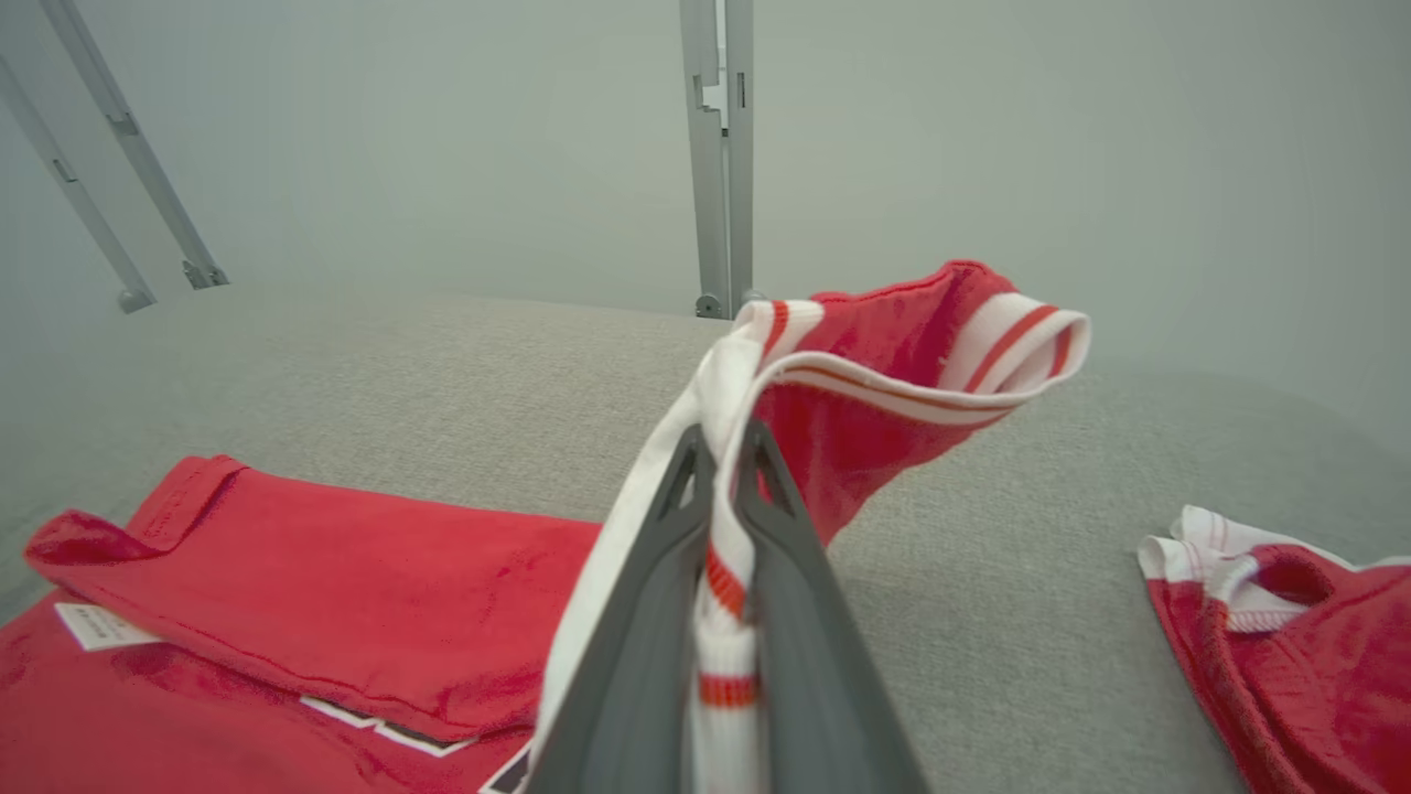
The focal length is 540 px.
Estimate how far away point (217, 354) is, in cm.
41.9
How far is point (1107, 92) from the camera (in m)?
0.510
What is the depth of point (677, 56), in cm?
59.6
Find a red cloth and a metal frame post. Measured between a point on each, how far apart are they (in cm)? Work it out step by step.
Red cloth: pixel (332, 597), depth ≈ 22.5 cm
Metal frame post: pixel (717, 156), depth ≈ 65.2 cm
Gap in the image plane ≈ 41.1 cm
Depth gap = 65.2 - 22.5 = 42.7 cm
Total distance = sqrt(gap in the image plane^2 + depth gap^2) = sqrt(41.1^2 + 42.7^2) = 59.3 cm
